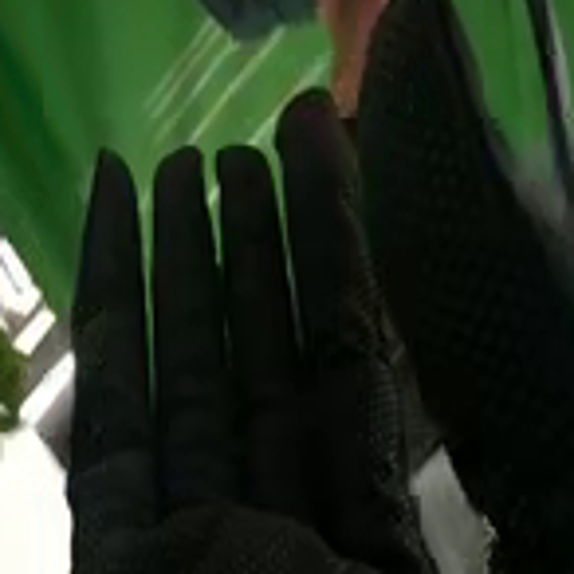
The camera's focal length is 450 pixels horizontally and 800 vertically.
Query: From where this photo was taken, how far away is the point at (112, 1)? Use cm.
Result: roughly 116.4 centimetres
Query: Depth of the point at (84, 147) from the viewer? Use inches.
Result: roughly 48.9 inches
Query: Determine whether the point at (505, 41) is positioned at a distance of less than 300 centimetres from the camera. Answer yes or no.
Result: yes
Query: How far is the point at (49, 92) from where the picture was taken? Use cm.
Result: roughly 118.5 centimetres
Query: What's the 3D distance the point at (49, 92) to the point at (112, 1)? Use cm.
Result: roughly 23.3 centimetres
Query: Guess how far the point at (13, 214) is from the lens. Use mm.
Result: roughly 1220 millimetres
